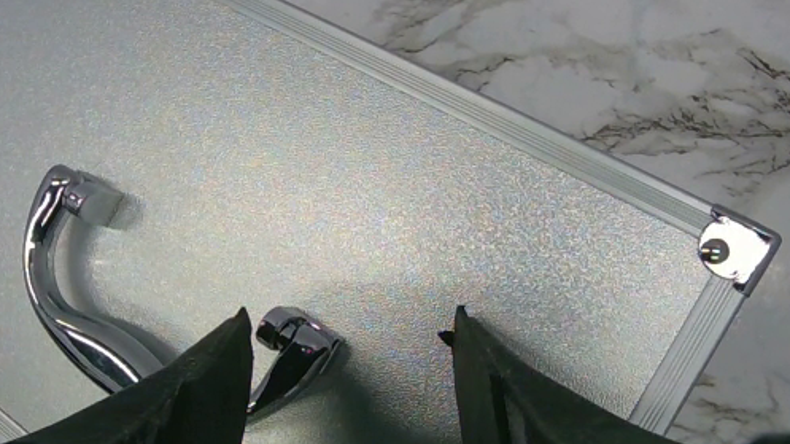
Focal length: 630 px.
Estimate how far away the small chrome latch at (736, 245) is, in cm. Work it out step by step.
Real size ~ 1.3 cm
Edges: (721, 276), (748, 222)
Size in the image = sqrt((748 - 721)**2 + (276 - 222)**2) = 60 px
Depth = focal length * real size / size in the image = 630 * 1.3 / 60 = 13.7 cm
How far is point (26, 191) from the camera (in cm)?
19.1
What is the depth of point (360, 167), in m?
0.164
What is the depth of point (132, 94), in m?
0.184
